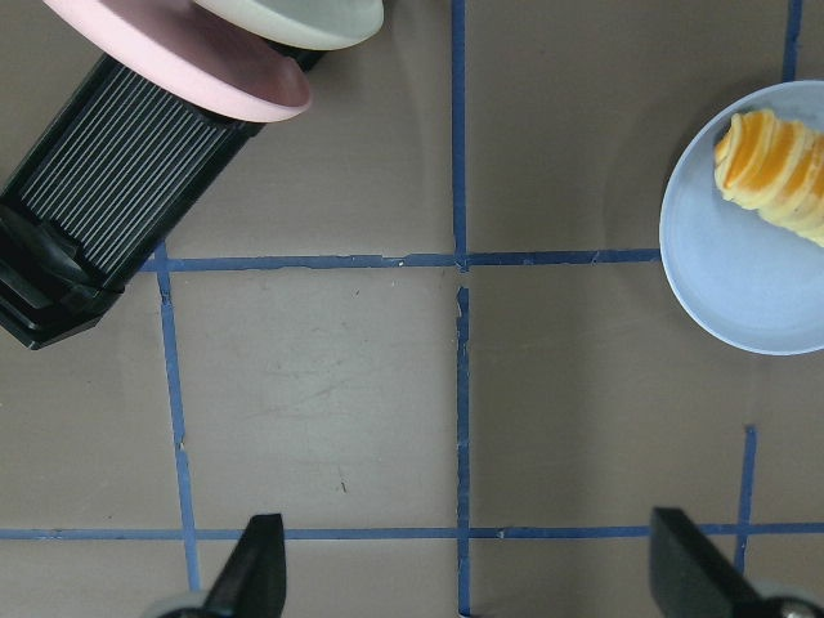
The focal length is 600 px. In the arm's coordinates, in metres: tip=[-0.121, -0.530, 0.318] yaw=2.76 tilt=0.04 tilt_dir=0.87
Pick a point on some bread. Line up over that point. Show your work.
Bread: pixel (775, 175)
Where the gripper would land: (439, 319)
Gap right in the image ≈ 0.232 m
Gap up in the image ≈ 0.106 m
Image right, in the arm's axes = (cos(yaw), sin(yaw)) = (cos(2.76), sin(2.76)) = (-0.928, 0.372)
Image up, in the arm's axes = (-sin(yaw), cos(yaw)) = (-0.372, -0.928)
Move = gap right × image right + gap up × image up = 0.232 × (-0.928, 0.372) + 0.106 × (-0.372, -0.928) = (-0.255, -0.012) m
New position = tip + move = (-0.121, -0.530) + (-0.255, -0.012) = (-0.376, -0.542) m
Distance to move = √((-0.255)² + (-0.012)²) = 0.255 m
Lined up to begin with (within 0.02 m)? 0.255 ≥ 0.02, so no
